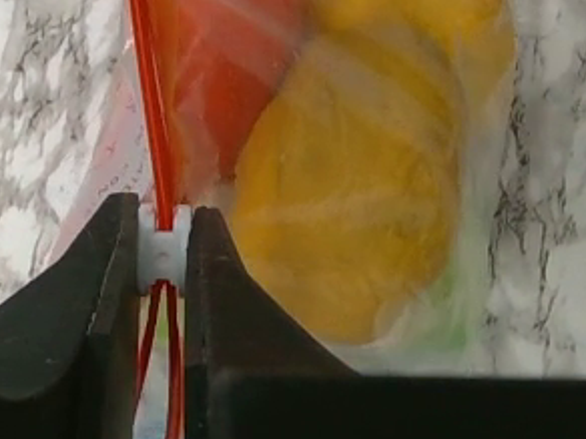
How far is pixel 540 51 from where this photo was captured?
0.347m

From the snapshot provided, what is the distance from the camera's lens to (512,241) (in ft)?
1.151

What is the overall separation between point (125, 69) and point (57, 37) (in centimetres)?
4.9

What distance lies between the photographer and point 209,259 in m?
0.111

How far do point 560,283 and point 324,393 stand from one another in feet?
1.082

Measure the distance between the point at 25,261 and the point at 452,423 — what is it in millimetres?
417

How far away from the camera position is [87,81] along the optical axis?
0.412 meters

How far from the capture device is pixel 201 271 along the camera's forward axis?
10.6 cm

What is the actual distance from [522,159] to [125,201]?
9.71 inches

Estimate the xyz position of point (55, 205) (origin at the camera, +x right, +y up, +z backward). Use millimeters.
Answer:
(-129, 7, -417)

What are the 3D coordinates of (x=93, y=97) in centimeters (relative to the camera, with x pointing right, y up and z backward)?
(-10.8, 6.6, -41.1)

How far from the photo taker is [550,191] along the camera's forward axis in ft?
1.136

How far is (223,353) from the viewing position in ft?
0.263

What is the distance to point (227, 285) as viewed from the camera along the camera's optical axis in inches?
4.02

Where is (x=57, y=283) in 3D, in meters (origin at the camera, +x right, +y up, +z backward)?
(-0.030, -0.008, -0.099)

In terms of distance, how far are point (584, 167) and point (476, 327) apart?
8.1 cm

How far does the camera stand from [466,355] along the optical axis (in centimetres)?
35.6
